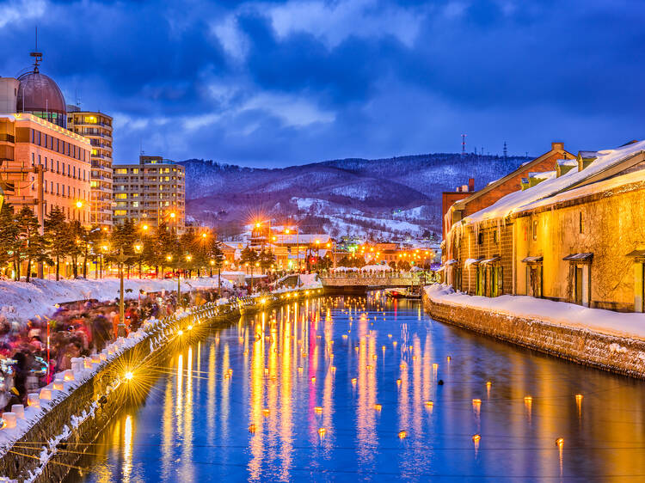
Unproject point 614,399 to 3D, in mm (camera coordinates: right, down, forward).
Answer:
(10139, 5480, 26219)

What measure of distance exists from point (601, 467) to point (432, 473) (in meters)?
4.20

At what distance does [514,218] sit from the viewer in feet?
163

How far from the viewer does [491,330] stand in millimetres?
47781

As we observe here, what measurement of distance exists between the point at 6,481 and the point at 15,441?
1264 millimetres

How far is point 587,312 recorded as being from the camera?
33.9 metres

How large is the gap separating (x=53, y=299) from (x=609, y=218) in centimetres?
3608

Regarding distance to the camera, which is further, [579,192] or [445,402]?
[579,192]

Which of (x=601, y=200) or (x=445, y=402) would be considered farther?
(x=601, y=200)

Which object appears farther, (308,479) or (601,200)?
(601,200)

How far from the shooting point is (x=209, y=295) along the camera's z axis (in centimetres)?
7525

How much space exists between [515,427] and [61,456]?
43.3 feet

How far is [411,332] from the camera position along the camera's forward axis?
56750 millimetres

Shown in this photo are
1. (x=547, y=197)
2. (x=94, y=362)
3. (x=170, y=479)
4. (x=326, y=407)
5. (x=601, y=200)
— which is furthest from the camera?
(x=547, y=197)

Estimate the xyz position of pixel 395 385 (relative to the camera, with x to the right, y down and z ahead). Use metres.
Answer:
(2.99, 5.92, 31.02)

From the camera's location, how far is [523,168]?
7356 cm

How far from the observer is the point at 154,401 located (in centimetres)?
2661

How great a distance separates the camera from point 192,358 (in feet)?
129

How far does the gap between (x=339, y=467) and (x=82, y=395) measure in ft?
22.0

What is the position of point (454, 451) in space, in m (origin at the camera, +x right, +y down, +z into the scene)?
(3.54, 5.64, 20.23)

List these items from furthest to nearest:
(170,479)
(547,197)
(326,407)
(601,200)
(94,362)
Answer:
(547,197)
(601,200)
(326,407)
(94,362)
(170,479)

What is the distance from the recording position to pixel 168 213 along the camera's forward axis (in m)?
54.7

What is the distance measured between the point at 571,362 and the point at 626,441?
13.6 m
